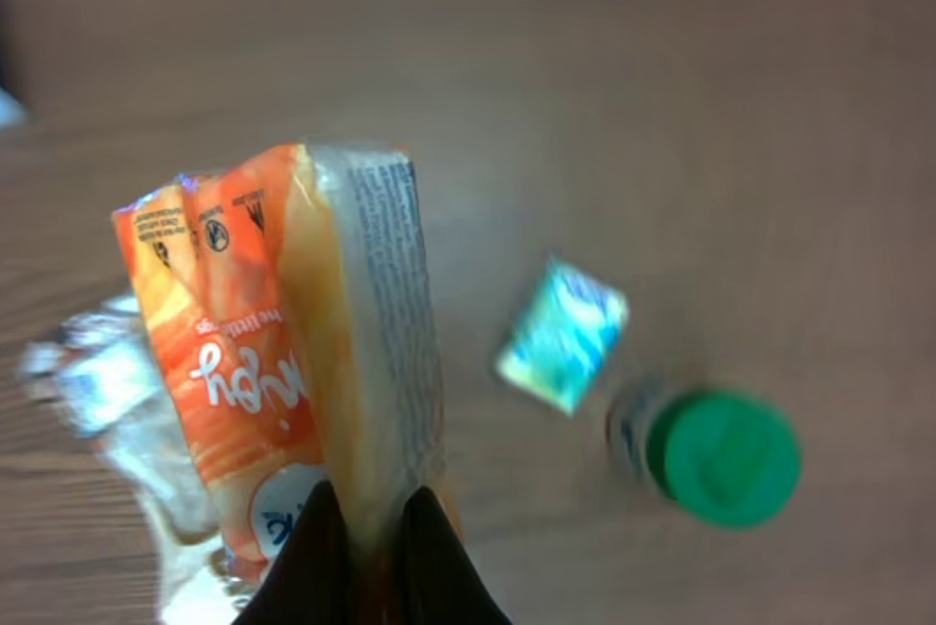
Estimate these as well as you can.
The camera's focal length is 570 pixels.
(1) From end to end, how long is the teal packet at (569,326)?
Solution: About 7.4 centimetres.
(2) Does a 2 centimetres opening suffice to grasp the teal packet at (569,326) across its width?
Solution: No.
(3) What distance separates the teal packet at (569,326) from the camera?
Solution: About 32.9 centimetres.
